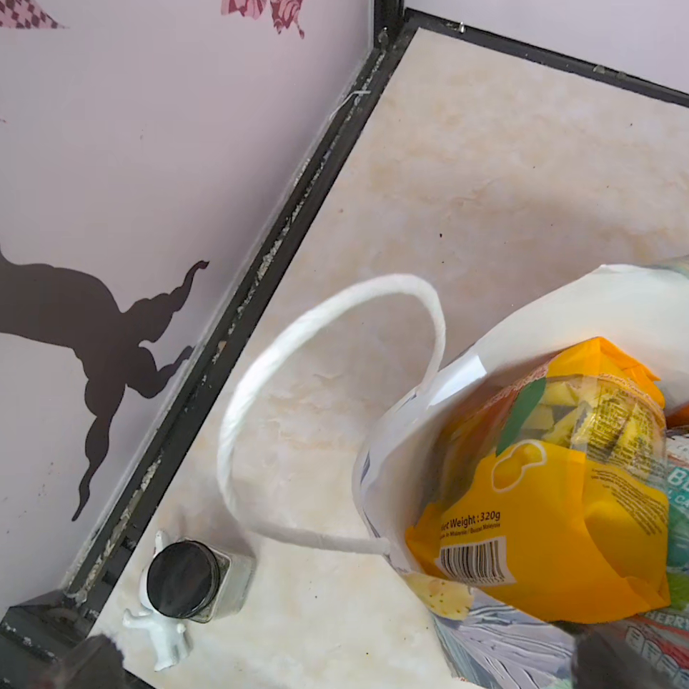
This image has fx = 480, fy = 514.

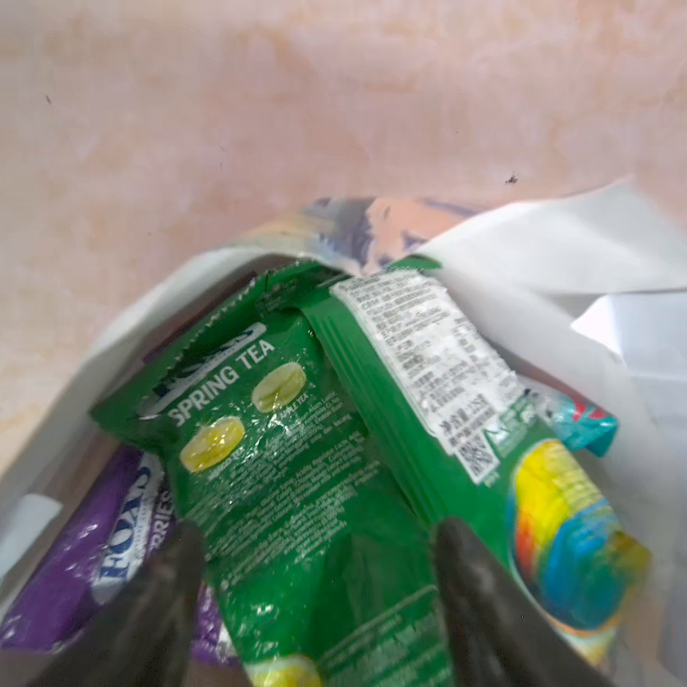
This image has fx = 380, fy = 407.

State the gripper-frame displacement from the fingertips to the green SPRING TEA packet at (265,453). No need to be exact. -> The fingertips need to go 1 in left, 0 in up and 1 in forward.
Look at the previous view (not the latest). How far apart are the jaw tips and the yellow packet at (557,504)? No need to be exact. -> 6 in from the fingertips.
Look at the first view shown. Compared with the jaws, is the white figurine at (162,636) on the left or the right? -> The white figurine at (162,636)? left.
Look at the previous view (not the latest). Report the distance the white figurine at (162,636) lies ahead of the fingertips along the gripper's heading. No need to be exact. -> Around 7 in forward.
